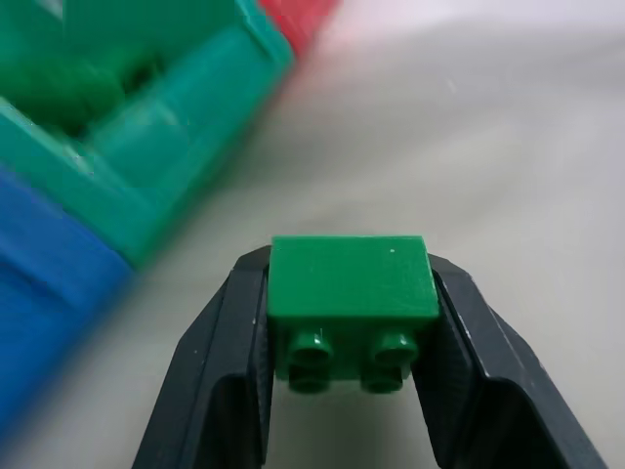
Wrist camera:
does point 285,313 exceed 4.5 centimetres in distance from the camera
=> yes
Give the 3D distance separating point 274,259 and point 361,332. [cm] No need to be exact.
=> It's about 2 centimetres.
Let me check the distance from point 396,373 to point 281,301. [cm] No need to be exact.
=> Best guess: 3 centimetres.
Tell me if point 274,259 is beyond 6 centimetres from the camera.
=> yes
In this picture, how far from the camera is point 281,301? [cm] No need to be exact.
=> Close to 7 centimetres.
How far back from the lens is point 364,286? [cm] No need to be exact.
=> About 7 centimetres from the camera.
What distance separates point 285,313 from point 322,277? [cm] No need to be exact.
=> Best guess: 1 centimetre.
